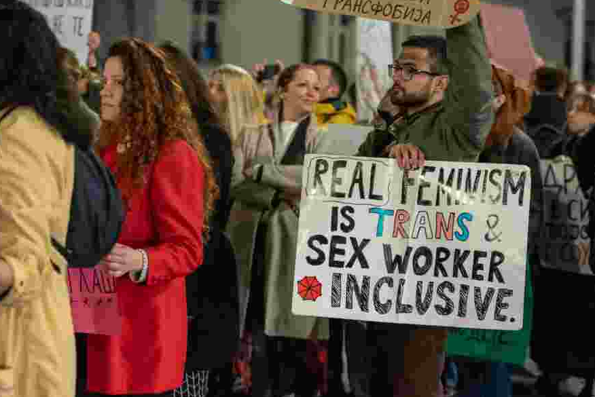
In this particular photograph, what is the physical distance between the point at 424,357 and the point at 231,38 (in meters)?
3.55

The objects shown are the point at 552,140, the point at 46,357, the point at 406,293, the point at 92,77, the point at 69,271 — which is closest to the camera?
the point at 46,357

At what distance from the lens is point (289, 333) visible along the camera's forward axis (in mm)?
5954

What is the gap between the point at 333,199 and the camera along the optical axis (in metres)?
4.64

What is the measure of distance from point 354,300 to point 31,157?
198 cm

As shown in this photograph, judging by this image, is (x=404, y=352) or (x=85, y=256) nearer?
(x=85, y=256)

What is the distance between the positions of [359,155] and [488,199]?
2.58 feet

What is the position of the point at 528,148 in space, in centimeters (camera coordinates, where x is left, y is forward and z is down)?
(-128, 621, -28)

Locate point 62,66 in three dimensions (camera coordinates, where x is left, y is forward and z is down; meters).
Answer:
(0.65, 3.13, -0.37)

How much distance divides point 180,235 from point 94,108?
173 centimetres

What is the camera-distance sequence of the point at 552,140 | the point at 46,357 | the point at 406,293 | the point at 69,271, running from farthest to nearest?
the point at 552,140 > the point at 406,293 > the point at 69,271 > the point at 46,357

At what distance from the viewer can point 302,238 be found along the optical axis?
15.2 ft

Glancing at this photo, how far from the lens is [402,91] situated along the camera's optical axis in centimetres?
482

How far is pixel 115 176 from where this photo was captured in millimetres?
3902

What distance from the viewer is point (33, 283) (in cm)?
293

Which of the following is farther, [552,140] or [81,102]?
[552,140]

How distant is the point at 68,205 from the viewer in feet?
10.2

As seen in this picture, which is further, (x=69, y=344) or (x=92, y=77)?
(x=92, y=77)

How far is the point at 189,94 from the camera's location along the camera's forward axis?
5.04 metres

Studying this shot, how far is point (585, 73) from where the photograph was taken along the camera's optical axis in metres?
23.6

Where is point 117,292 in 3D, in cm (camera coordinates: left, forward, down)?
(61, 377, 32)

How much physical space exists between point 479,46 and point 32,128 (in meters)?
2.08

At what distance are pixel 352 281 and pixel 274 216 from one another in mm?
1584
